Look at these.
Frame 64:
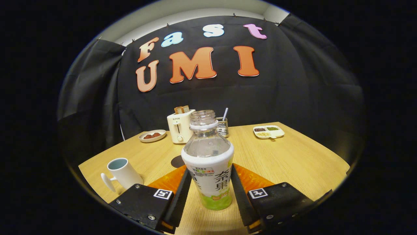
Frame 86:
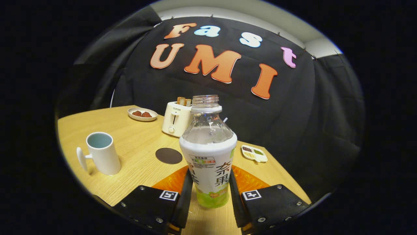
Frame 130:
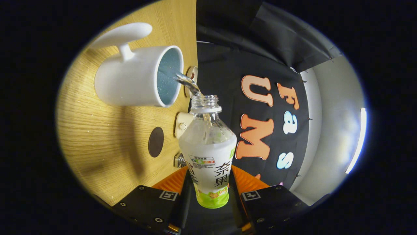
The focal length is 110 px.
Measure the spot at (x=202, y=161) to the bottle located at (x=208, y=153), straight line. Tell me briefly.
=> My estimate is 0.012 m.
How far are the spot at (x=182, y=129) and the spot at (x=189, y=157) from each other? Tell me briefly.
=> Somewhere around 0.331 m.
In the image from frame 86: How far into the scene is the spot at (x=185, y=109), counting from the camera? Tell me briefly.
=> Estimated at 0.445 m.
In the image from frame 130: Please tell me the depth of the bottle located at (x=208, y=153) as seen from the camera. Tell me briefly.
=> 0.082 m or so.
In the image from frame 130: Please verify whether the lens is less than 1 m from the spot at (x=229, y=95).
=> Yes.
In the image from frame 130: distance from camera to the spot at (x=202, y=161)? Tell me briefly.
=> Maybe 0.086 m.
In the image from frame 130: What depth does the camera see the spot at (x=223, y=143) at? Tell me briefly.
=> 0.086 m, roughly.
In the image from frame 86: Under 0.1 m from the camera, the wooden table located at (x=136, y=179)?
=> No.
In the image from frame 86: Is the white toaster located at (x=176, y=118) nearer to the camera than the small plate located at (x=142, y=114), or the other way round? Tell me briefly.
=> The white toaster is the nearer one.
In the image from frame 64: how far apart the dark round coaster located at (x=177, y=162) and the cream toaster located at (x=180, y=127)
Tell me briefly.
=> That's roughly 0.187 m.
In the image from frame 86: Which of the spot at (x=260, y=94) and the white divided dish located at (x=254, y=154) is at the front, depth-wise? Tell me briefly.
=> The white divided dish located at (x=254, y=154) is in front.
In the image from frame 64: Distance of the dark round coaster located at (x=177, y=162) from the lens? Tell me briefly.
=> Roughly 0.338 m.
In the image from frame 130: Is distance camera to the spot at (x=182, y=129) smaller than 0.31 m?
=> No.
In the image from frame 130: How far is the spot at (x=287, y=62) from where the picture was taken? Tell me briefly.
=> The camera is 0.787 m from the spot at (x=287, y=62).
